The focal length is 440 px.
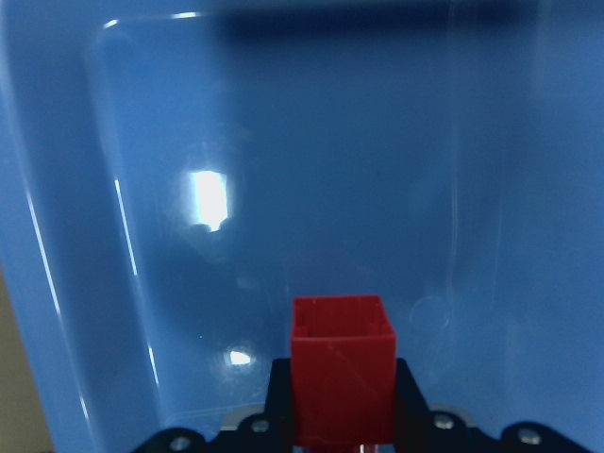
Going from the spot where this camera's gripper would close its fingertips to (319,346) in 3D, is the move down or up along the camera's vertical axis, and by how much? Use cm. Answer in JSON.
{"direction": "up", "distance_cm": 2.3}

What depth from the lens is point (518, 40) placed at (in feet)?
0.48

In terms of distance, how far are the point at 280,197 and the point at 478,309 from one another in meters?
0.09

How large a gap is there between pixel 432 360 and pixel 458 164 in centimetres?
7.8

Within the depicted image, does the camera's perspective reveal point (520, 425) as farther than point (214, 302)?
No

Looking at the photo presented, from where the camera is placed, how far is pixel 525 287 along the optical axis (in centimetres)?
17.2

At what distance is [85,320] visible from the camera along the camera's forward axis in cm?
13.3

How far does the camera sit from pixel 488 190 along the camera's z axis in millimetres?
159

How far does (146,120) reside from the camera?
0.456 ft

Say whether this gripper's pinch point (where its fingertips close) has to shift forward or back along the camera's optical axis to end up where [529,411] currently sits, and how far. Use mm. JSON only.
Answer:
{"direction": "forward", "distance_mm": 29}

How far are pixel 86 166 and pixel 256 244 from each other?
59mm

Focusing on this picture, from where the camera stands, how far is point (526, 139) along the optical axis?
0.509ft

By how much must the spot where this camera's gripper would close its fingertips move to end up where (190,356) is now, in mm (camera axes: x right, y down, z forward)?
(-55, -10, 3)

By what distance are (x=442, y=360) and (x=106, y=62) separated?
0.530 feet

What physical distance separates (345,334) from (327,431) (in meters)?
0.03

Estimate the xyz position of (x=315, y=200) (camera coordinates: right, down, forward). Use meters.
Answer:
(0.004, -0.010, 0.153)

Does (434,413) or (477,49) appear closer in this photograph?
(434,413)

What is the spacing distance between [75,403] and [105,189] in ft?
0.22

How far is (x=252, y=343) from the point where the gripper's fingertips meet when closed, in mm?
35

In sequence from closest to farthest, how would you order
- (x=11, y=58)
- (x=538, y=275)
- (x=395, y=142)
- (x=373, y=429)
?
(x=11, y=58) → (x=373, y=429) → (x=395, y=142) → (x=538, y=275)

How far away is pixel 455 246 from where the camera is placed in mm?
164

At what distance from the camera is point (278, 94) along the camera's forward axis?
14.2cm

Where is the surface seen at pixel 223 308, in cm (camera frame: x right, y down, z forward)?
(-3.0, 2.9, 15.9)

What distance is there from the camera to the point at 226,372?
16.6 centimetres

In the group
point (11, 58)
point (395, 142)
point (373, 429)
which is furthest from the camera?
point (395, 142)

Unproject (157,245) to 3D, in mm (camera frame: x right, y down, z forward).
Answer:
(-51, 6, 150)

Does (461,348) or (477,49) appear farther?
(461,348)
